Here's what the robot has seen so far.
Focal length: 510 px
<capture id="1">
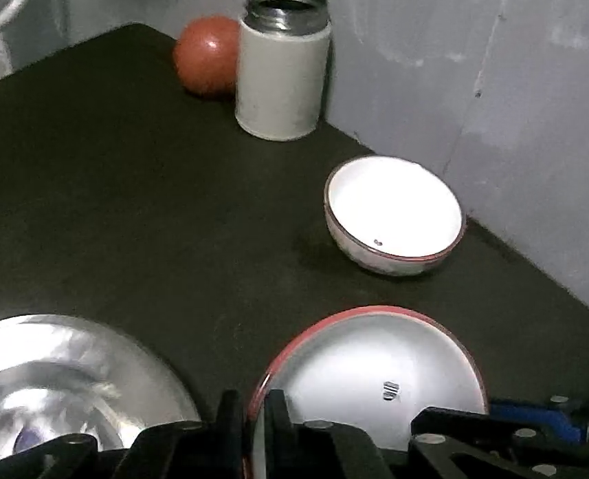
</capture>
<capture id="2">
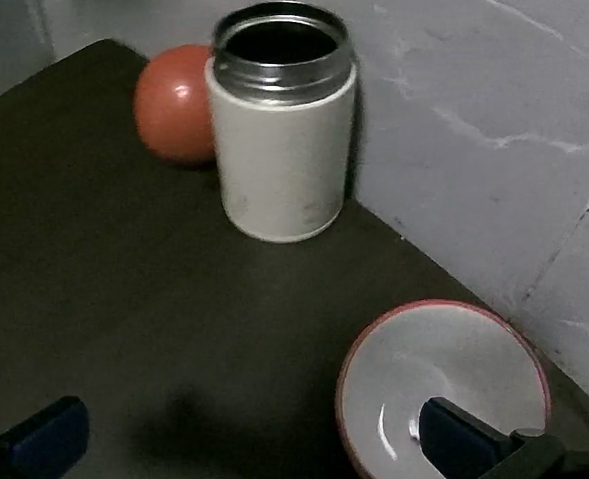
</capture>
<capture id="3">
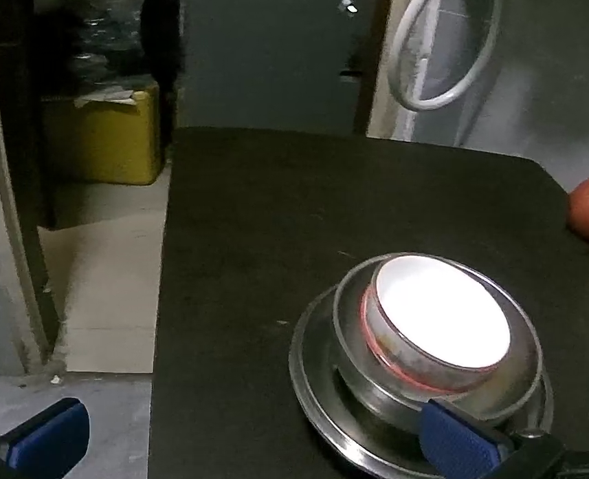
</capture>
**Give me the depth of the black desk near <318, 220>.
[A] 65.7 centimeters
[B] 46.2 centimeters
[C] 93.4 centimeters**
[B]

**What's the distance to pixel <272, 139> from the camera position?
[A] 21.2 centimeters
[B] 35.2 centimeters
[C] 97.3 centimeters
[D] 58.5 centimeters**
[D]

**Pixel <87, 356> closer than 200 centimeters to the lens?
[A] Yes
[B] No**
[A]

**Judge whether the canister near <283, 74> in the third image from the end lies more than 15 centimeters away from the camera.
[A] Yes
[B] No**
[A]

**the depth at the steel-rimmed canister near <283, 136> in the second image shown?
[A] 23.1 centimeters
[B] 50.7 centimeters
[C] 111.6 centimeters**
[A]

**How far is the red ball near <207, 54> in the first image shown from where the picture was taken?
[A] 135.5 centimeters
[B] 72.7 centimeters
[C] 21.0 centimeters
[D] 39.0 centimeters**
[D]

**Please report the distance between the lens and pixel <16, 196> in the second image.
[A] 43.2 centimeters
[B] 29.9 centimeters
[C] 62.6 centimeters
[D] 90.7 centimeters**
[B]

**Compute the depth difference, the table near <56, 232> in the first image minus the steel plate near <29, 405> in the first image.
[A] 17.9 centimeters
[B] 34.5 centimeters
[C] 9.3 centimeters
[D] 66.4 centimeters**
[C]

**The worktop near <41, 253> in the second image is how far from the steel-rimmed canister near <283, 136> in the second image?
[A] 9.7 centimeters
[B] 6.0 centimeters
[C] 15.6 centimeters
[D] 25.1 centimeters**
[C]

